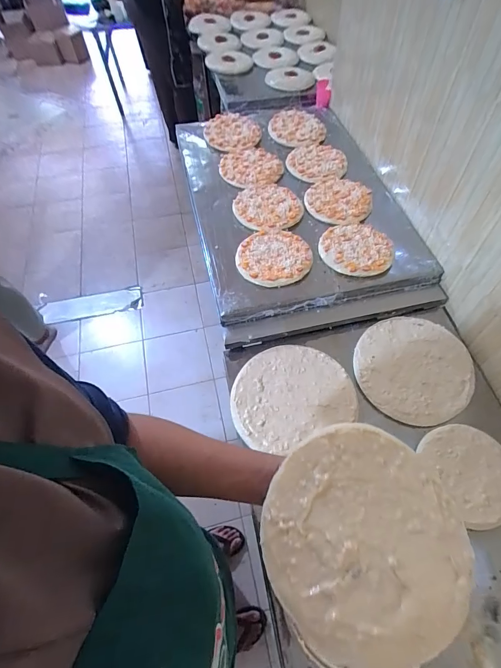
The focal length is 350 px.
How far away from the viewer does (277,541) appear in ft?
1.06

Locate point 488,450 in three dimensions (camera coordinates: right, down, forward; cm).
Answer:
(50.7, 25.0, 69.3)

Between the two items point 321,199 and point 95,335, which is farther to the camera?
point 95,335

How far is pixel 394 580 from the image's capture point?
11.36 inches

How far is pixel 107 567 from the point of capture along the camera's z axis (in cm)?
19.9

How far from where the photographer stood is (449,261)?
89.0 centimetres

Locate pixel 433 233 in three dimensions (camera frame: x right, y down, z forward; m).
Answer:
(0.505, -0.272, 0.944)

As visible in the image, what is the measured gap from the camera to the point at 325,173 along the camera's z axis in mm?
1165

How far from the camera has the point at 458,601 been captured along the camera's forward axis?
0.28 metres

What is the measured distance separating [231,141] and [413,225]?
703mm

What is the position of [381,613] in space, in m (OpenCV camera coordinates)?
(0.113, 0.240, 0.278)

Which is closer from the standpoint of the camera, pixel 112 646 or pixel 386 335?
pixel 112 646

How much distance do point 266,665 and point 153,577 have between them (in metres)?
1.26

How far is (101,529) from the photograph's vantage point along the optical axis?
0.20 metres

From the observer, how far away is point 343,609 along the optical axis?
28.3 cm

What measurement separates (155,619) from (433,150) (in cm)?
109.8

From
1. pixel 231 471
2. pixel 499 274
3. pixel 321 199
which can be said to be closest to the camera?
pixel 231 471

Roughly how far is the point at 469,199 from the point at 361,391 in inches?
20.15

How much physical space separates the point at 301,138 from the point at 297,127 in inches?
2.08

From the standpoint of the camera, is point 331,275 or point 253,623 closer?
point 331,275

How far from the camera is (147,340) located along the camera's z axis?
1.77 m

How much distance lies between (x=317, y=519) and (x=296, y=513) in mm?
21

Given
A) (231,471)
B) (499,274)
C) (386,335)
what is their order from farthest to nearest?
(386,335) > (499,274) > (231,471)
